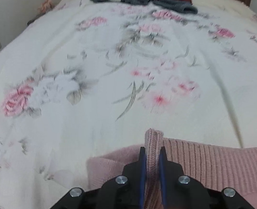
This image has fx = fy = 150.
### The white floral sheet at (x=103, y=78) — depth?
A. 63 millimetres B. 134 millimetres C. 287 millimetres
C

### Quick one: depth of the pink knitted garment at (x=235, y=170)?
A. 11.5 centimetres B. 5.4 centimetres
A

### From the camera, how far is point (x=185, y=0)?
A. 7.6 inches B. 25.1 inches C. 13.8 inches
B

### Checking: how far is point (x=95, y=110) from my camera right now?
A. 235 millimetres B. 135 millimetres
A

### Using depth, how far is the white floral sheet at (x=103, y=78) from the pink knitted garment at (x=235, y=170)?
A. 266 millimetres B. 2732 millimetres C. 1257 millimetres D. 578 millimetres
A

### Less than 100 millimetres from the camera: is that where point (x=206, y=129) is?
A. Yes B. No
B

